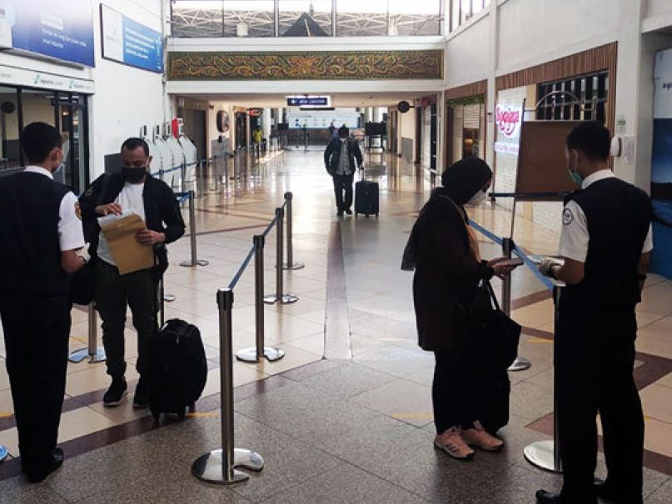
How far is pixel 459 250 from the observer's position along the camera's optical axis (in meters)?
3.65

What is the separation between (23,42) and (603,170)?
11.0 metres

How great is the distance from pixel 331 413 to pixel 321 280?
3.95 metres

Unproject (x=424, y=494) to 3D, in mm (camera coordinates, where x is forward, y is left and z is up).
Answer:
(3503, -402, -1109)

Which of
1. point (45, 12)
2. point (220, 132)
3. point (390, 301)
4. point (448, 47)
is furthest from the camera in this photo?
point (220, 132)

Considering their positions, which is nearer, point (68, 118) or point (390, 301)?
point (390, 301)

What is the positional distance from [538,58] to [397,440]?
9865 millimetres

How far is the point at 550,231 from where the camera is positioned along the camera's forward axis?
12058mm

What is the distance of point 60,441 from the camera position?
4.06 meters

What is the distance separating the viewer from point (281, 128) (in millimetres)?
52962

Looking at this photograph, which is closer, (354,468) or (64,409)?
(354,468)

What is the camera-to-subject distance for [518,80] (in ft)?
45.4

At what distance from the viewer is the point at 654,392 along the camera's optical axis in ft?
16.1

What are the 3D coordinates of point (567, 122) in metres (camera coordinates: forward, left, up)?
(8.21, -2.49, 1.40)

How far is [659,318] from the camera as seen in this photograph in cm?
672

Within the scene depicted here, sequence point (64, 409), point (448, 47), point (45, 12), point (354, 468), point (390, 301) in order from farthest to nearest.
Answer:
point (448, 47)
point (45, 12)
point (390, 301)
point (64, 409)
point (354, 468)

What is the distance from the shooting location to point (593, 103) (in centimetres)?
1014

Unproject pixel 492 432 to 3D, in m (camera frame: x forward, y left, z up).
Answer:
(4.08, -0.83, -0.96)

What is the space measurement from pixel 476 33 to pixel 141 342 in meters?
14.9

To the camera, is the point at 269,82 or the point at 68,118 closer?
the point at 68,118

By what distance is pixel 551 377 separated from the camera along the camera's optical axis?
513 centimetres

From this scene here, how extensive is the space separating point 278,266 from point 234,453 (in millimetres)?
3466

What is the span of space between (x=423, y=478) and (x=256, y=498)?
0.81m
